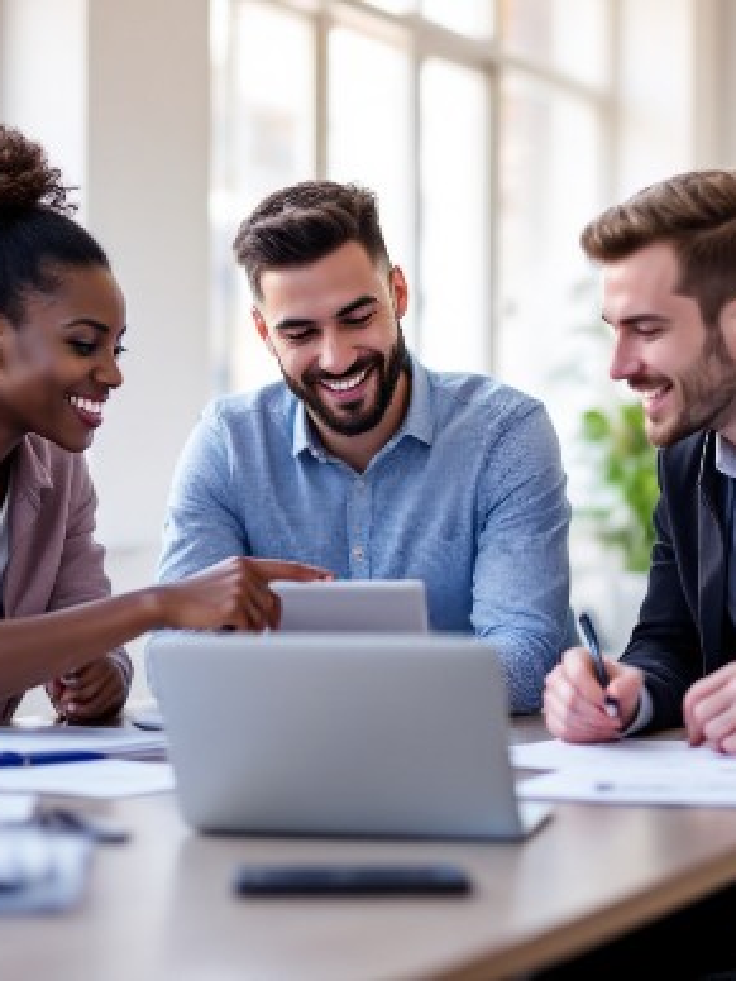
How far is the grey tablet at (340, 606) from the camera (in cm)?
196.5
